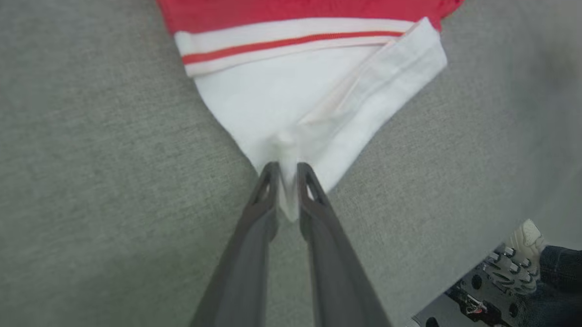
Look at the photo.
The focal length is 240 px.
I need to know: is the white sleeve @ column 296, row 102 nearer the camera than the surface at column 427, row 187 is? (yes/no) Yes
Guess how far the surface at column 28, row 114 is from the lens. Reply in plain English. Looks like 98 mm.
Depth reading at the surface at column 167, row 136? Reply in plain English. Looks like 113 mm.
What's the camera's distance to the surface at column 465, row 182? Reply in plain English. The depth is 160 mm.
